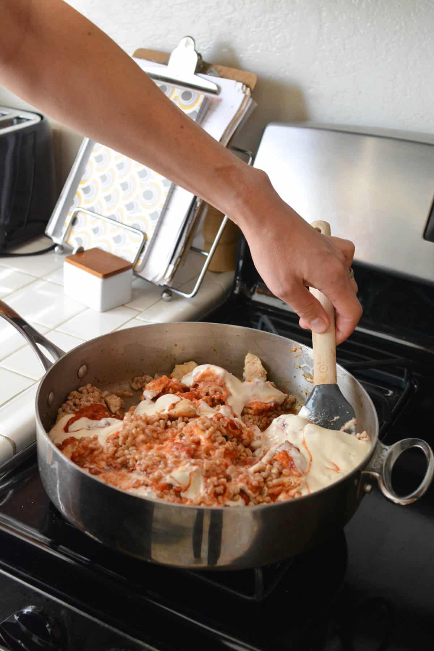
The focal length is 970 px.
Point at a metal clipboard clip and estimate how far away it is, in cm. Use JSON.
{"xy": [182, 68], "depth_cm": 118.1}
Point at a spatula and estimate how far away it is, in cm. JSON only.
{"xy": [325, 371], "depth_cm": 92.3}
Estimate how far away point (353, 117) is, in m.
1.14
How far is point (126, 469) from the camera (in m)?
0.84
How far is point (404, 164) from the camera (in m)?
1.06
